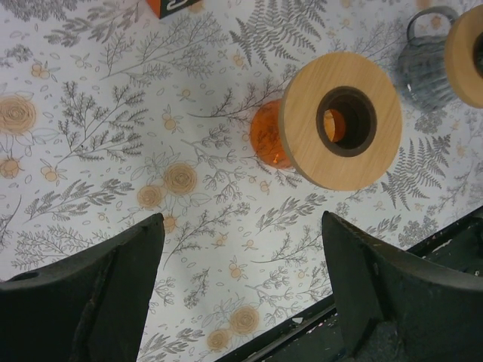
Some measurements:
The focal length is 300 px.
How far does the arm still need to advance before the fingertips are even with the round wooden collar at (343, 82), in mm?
Around 146 mm forward.
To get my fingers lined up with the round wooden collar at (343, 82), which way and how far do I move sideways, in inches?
Just about 3.4 in to the right.
